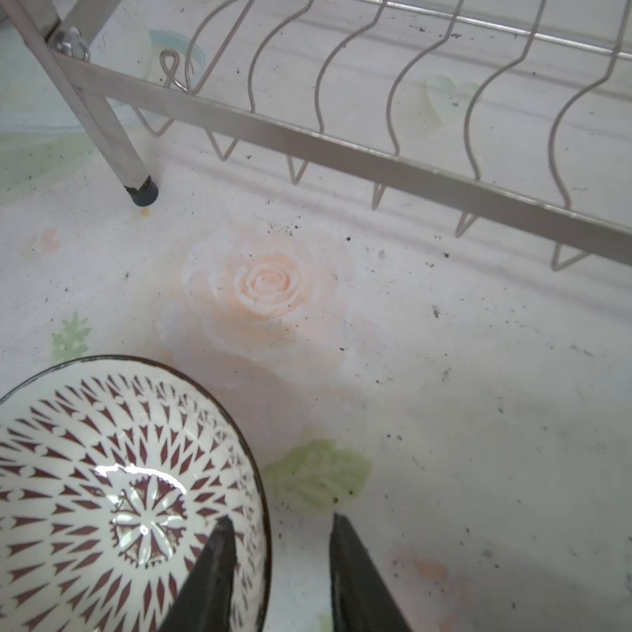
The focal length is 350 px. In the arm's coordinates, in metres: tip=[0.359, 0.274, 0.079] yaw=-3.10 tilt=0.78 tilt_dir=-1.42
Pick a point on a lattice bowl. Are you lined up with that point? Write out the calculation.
Lattice bowl: at (86, 488)
Spot straight below the gripper: (294, 502)
Gap right in the picture ≈ -0.087 m
Gap up in the picture ≈ 0.008 m
Picture right, in the arm's axes = (cos(yaw), sin(yaw)) = (cos(-3.10), sin(-3.10)) = (-0.999, -0.042)
Picture up, in the arm's axes = (-sin(yaw), cos(yaw)) = (0.042, -0.999)
Move = gap right × picture right + gap up × picture up = -0.087 × (-0.999, -0.042) + 0.008 × (0.042, -0.999) = (0.087, -0.004) m
New position = tip + move = (0.359, 0.274) + (0.087, -0.004) = (0.446, 0.270) m
Length of the move = √(0.087² + (-0.004)²) = 0.087 m
Lined up (within 0.02 m)? 0.087 ≥ 0.02, so no
